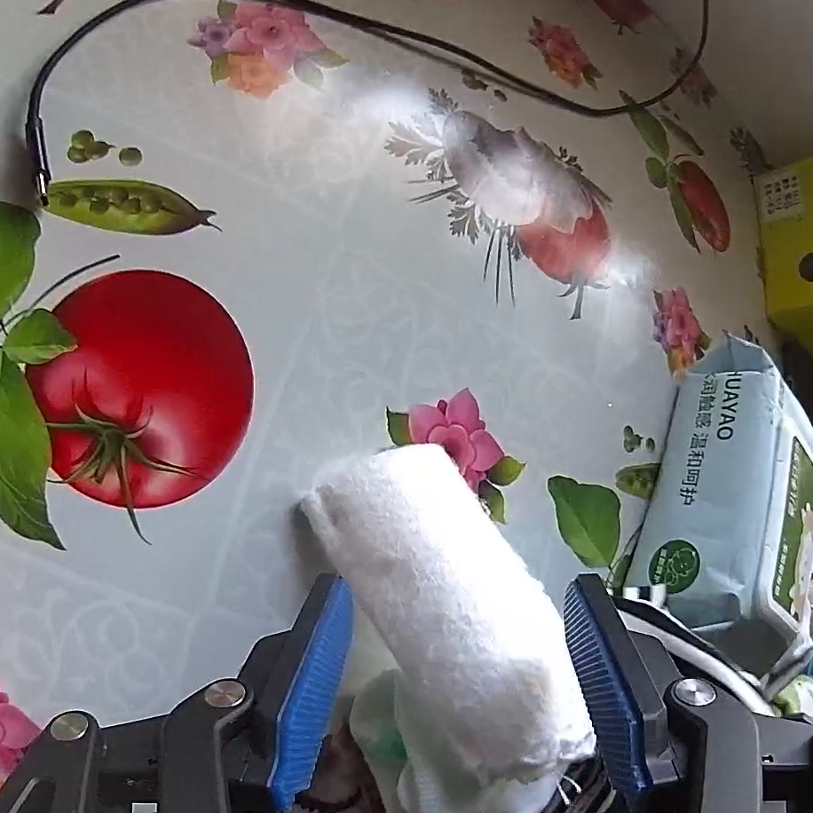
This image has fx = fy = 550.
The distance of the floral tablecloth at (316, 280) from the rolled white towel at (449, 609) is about 10.8 centimeters.
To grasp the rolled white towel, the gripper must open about 4.3 centimeters.
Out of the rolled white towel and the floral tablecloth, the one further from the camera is the floral tablecloth.
